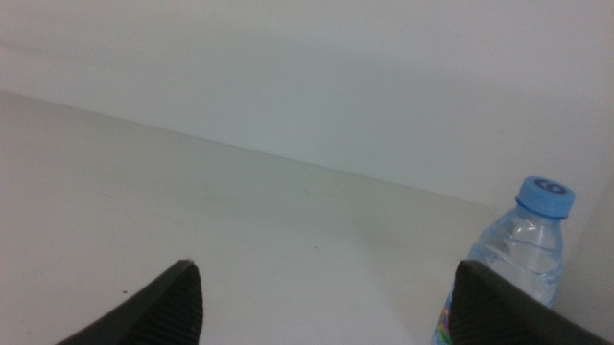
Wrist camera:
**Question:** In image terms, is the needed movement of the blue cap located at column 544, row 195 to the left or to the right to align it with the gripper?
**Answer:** Left

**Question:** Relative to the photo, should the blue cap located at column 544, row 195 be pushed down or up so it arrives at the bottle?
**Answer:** Down

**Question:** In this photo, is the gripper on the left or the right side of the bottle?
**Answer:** Left

